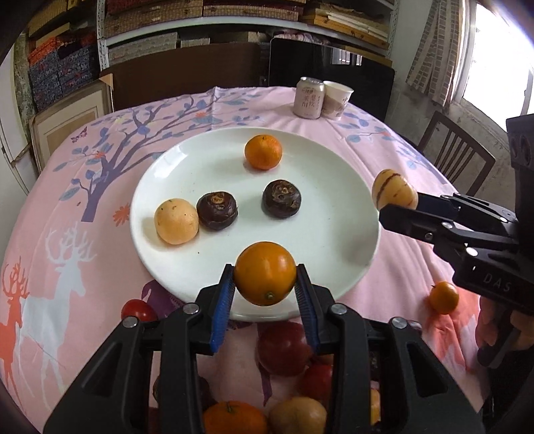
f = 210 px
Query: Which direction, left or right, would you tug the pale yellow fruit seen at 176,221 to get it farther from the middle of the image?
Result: left
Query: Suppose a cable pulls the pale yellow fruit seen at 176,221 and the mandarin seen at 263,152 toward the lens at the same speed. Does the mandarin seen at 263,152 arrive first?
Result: no
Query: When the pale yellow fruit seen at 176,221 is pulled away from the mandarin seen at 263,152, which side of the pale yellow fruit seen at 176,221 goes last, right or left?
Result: right
